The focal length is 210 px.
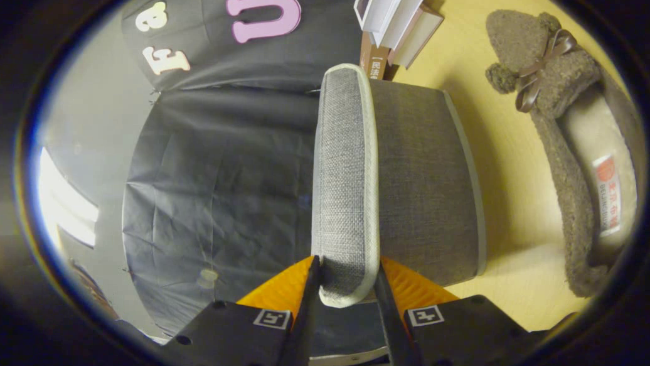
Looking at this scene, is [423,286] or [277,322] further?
[423,286]

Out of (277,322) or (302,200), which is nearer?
(277,322)

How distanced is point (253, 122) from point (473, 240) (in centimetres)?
100.8

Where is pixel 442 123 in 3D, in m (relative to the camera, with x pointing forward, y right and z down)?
(0.197, 0.132, -0.077)

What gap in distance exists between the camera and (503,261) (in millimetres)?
141

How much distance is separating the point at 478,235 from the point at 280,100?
3.393ft

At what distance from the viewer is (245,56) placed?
766 millimetres

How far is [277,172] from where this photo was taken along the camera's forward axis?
0.869m

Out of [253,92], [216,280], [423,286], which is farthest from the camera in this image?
[253,92]

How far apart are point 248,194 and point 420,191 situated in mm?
777

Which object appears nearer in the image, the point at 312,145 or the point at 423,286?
the point at 423,286

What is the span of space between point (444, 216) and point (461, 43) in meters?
0.278

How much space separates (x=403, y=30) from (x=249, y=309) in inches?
17.65

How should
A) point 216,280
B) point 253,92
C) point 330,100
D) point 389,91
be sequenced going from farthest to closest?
point 253,92 → point 216,280 → point 389,91 → point 330,100

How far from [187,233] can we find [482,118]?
1.036 m

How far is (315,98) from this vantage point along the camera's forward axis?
969 millimetres

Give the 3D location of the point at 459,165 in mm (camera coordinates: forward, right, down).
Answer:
(182, 140, -21)

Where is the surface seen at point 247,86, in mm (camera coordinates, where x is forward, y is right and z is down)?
(952, -438, -593)

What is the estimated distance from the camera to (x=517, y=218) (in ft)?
0.438

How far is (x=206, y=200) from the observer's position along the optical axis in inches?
31.38

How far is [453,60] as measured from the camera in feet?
0.678

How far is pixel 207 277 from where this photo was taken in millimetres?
690

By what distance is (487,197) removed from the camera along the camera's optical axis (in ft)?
0.578
